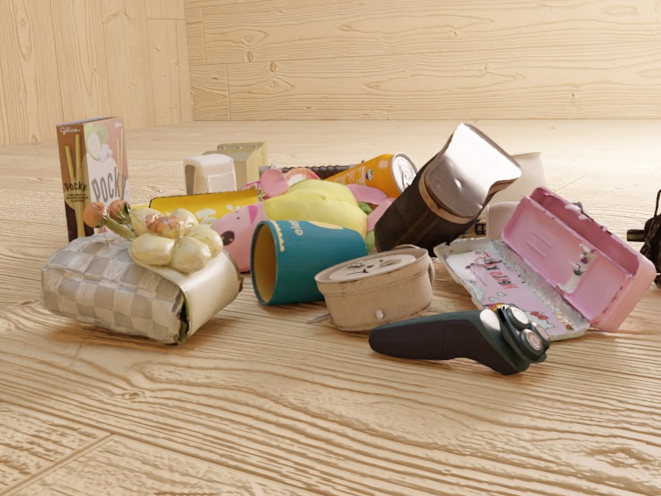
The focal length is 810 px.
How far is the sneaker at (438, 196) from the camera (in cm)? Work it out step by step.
Opposite edges: (482, 132), (376, 251)
True span parallel to the image plane ≈ 18.4 cm
Span in the image = sqrt((482 - 376)^2 + (251 - 132)^2) = 159 px
Depth = focal length * true span / span in the image = 810 * 18.4 / 159 = 93.7 cm
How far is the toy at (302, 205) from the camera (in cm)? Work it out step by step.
Opposite edges: (223, 242), (392, 198)
True span parallel to the image plane ≈ 20.8 cm
Span in the image = sqrt((392 - 223)^2 + (242 - 198)^2) = 175 px
Depth = focal length * true span / span in the image = 810 * 20.8 / 175 = 96.3 cm
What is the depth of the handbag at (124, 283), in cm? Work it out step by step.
Opposite edges: (53, 254), (213, 317)
True span parallel to the image plane ≈ 15.8 cm
Span in the image = sqrt((213 - 53)^2 + (317 - 254)^2) = 172 px
Depth = focal length * true span / span in the image = 810 * 15.8 / 172 = 74.4 cm
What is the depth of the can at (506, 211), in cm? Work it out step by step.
Opposite edges: (477, 232), (580, 202)
True span parallel to the image plane ≈ 12.7 cm
Span in the image = sqrt((580 - 477)^2 + (232 - 202)^2) = 107 px
Depth = focal length * true span / span in the image = 810 * 12.7 / 107 = 96.1 cm
